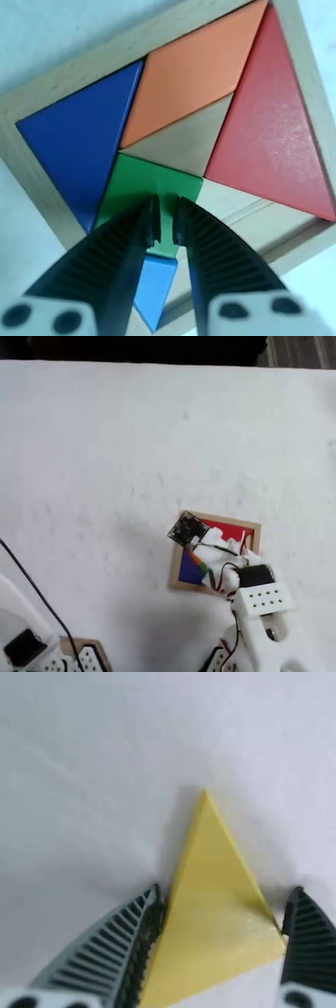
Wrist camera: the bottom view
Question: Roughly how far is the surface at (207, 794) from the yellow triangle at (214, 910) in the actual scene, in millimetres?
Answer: 46 mm.

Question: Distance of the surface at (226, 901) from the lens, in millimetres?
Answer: 121 mm.

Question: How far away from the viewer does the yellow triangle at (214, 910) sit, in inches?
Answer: 4.8 in.

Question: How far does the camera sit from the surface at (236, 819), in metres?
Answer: 0.113 m.

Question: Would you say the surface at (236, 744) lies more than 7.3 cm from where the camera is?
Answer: Yes.

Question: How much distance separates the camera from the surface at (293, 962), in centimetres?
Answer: 9.0 cm.

